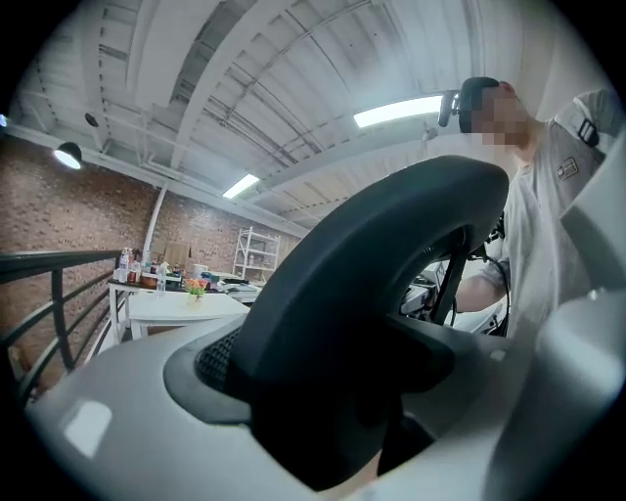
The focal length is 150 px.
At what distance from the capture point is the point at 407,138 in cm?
136.8

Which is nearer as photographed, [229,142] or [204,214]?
[229,142]

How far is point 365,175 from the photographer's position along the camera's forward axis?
263.9cm

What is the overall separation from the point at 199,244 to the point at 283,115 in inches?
124.44

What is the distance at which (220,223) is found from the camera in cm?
341.3

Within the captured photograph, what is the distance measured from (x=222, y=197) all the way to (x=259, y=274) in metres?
2.44

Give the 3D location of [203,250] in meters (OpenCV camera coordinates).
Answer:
(-2.633, 0.063, 3.044)

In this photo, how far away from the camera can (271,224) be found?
15.430 ft

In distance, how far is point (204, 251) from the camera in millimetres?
3067

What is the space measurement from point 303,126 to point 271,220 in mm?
3355

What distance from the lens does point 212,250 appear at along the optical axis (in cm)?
323.0

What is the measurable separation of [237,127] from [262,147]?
52.7 cm

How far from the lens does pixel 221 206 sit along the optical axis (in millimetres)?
3400

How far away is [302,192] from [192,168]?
106.98 inches

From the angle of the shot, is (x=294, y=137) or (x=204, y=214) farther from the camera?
(x=204, y=214)

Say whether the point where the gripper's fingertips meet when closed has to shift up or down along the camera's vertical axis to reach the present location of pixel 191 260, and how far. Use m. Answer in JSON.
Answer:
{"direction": "down", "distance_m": 0.252}

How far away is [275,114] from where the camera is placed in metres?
1.51

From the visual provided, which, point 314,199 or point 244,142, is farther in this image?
point 314,199

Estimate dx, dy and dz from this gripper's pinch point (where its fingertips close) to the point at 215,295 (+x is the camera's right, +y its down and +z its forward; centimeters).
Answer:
(-96.8, 41.0, 113.5)

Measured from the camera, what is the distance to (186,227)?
2726 millimetres

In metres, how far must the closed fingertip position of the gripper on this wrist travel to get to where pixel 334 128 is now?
2.32

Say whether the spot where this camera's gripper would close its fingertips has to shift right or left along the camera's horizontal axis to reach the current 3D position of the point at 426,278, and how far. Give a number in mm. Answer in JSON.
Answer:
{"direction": "right", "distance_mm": 230}

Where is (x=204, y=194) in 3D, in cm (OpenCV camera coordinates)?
(-268.0, -130.2, 301.9)

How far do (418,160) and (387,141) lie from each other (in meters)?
0.92

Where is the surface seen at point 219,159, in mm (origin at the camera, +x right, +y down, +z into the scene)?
(-1884, -1738, 2388)

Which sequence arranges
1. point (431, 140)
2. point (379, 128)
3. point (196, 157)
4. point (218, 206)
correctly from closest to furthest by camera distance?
point (431, 140) < point (379, 128) < point (196, 157) < point (218, 206)

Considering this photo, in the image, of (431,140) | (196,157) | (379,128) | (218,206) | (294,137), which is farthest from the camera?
(218,206)
